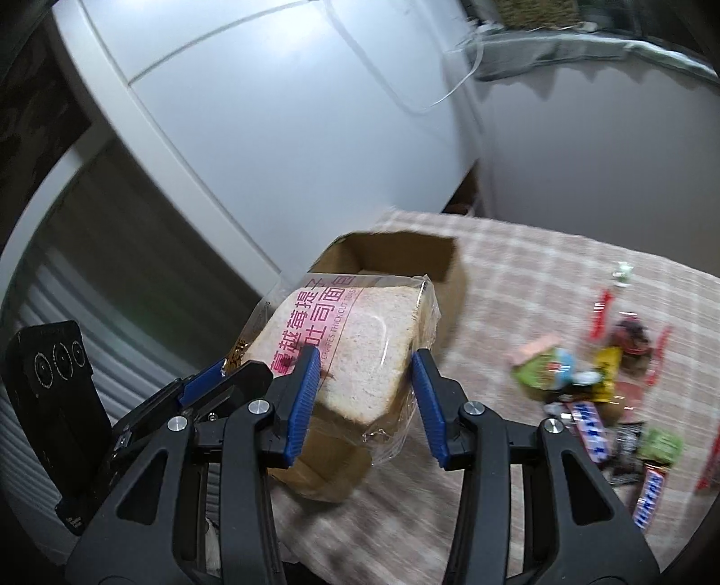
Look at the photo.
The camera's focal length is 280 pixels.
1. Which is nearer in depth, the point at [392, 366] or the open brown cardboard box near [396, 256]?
Pretty sure it's the point at [392, 366].
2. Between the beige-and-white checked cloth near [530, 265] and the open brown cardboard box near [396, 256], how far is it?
6.0 in or so.
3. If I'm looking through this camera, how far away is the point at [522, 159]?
Close to 23.1 in.
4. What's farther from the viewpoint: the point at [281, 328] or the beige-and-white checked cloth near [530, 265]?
Looks like the beige-and-white checked cloth near [530, 265].
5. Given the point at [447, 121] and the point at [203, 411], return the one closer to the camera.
The closer one is the point at [203, 411].
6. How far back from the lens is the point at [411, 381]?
Roughly 4.8 in from the viewpoint.
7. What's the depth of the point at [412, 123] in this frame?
It's roughly 18.7 in from the lens.
